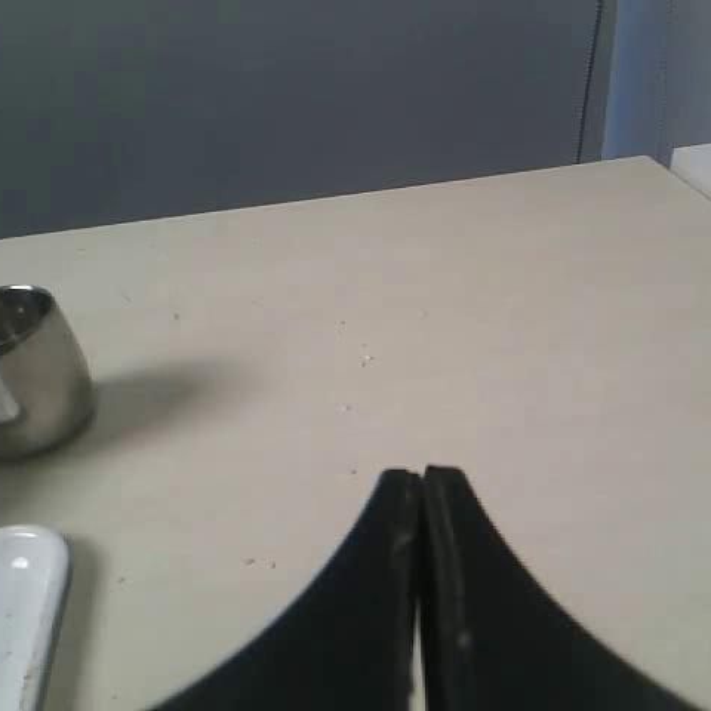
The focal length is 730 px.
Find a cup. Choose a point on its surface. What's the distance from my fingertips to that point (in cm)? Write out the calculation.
Where the fingertips would meet: at (424, 519), depth ≈ 12.0 cm
Cup: at (14, 371), depth ≈ 36.7 cm
Ahead = object depth − fingertip depth = 36.7 − 12.0 = 24.7 cm
Right of the fingertips ≈ -20.6 cm
Down from the fingertips ≈ -0.9 cm
Total distance = √(ahead² + right² + down²) = √(24.7² + (-20.6)² + (-0.9)²) = 32.2 cm
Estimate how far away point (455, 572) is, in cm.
8.4
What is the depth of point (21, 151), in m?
0.780
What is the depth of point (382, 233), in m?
0.581
